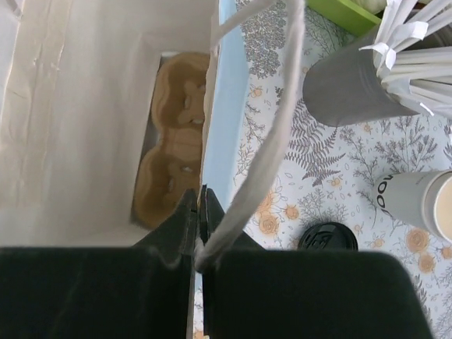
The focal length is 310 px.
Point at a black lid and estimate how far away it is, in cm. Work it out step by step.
Location: (330, 235)
Endpoints: (302, 235), (355, 236)
Apparent span = sqrt((355 - 302)^2 + (236 - 235)^2) = 53 px
Physical span ≈ 7.8 cm
Depth = focal length * physical span / apparent span = 310 * 7.8 / 53 = 45.6 cm
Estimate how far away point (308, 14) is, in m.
0.451
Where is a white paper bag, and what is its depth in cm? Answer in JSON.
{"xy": [66, 85], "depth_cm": 25.6}
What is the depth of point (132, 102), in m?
0.363
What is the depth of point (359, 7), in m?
0.374
